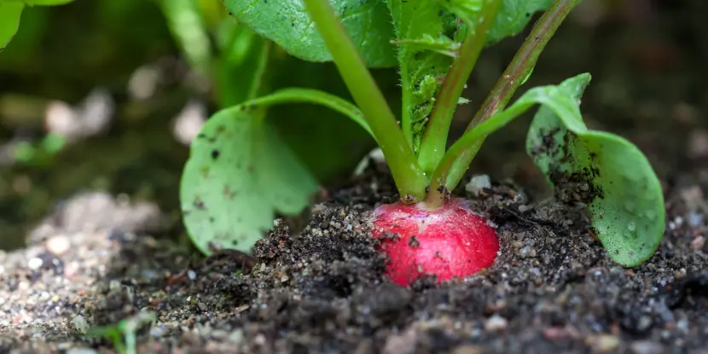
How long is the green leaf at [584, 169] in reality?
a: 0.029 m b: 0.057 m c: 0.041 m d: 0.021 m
c: 0.041 m

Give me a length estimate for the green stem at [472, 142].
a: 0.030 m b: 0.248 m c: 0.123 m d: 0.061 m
a: 0.030 m

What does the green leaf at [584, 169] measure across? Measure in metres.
0.017 m.

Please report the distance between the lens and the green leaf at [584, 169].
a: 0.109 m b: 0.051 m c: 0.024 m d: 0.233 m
d: 0.233 m

